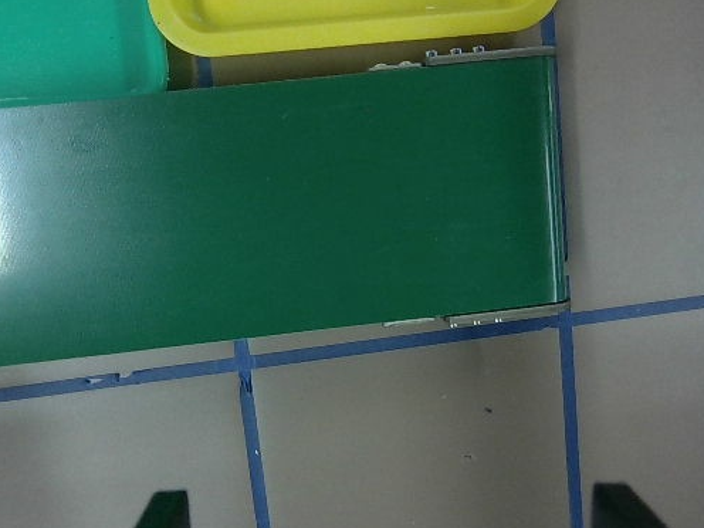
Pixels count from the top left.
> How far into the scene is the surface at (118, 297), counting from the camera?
~0.388 metres
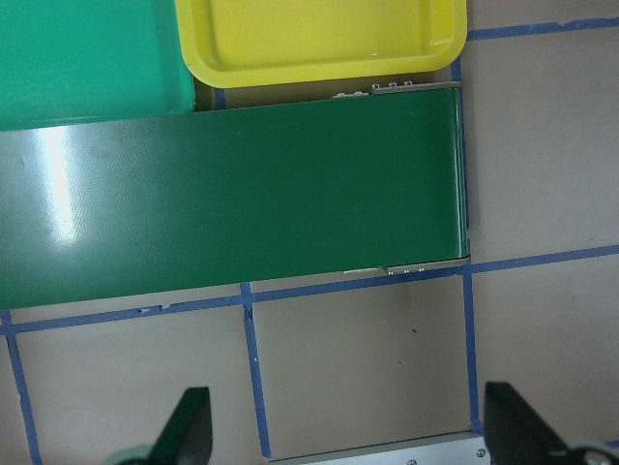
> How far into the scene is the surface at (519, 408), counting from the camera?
~0.125 metres
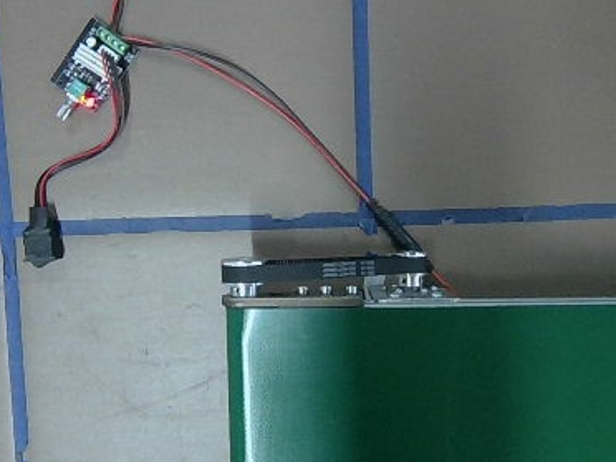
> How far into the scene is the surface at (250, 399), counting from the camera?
~0.439 metres
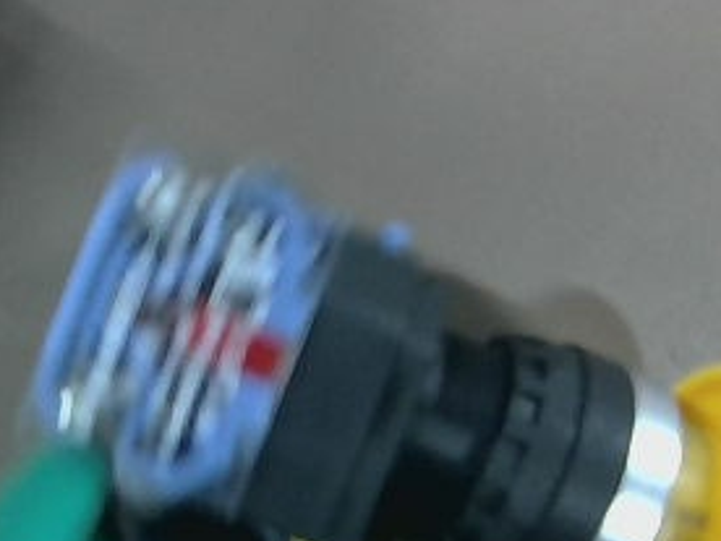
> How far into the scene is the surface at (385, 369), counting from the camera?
~0.118 metres
